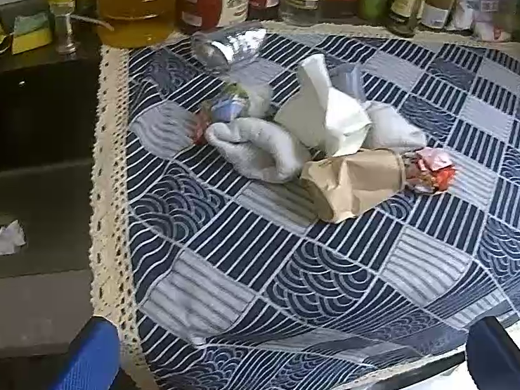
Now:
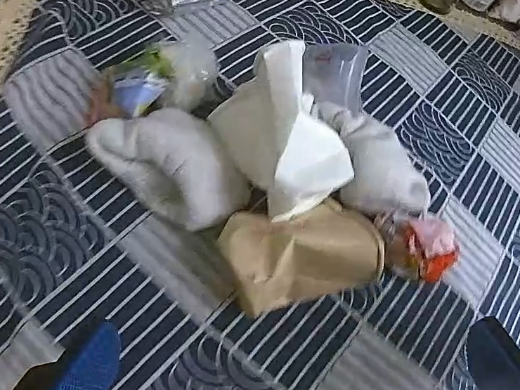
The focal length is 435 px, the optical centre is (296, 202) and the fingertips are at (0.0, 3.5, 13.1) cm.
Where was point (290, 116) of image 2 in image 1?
[325, 94]
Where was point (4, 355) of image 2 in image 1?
[169, 275]
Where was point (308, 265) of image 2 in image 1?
[359, 180]
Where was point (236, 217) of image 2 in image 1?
[307, 164]
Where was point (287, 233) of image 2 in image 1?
[341, 159]
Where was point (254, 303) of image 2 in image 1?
[333, 204]
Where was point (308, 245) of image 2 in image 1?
[356, 162]
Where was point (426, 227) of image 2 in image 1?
[427, 152]
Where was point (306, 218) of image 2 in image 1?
[349, 155]
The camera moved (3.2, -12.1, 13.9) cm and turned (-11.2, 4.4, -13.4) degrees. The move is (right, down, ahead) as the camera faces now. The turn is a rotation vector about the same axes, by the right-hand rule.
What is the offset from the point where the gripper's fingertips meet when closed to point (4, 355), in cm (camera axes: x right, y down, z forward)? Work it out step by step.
Match in image 1: (169, 275)
Lens distortion: too large to triangulate
Estimated depth ~ 19.2 cm
Right of the camera ~ -16.3 cm
Down from the camera ~ 8.6 cm
Offset = (right, down, depth) - fingertips = (-16.3, 8.6, 19.2) - (0.0, 3.5, 13.1) = (-16.3, 5.1, 6.1) cm
Between the fingers? no
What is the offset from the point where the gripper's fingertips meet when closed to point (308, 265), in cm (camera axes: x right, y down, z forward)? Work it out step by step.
Match in image 1: (359, 180)
Lens distortion: small
Without the rotation = (359, 180) rotated by (11.2, -4.4, 13.4) degrees = (340, 106)
Shift in y = 106 - 265 = -159 px
Pixels from centre = 106 - 202 = -96 px
Depth = (focal length * move down - pixels from centre * move ahead) / shift = (435 * (-12.1) - (-96) * 13.9) / (-159) = (-5263.5 - (-1334.4)) / (-159) = -3929.1 / (-159) = 24.7 cm
Right of the camera = (x - centre x) * depth / focal length = (308 - 296) * 24.7 / 435 = 0.7 cm
Down from the camera = (y - centre y) * depth / focal length = (265 - 202) * 24.7 / 435 = 3.6 cm
Offset = (right, down, depth) - fingertips = (0.7, 3.6, 24.7) - (0.0, 3.5, 13.1) = (0.7, 0.1, 11.6) cm
Between the fingers? no
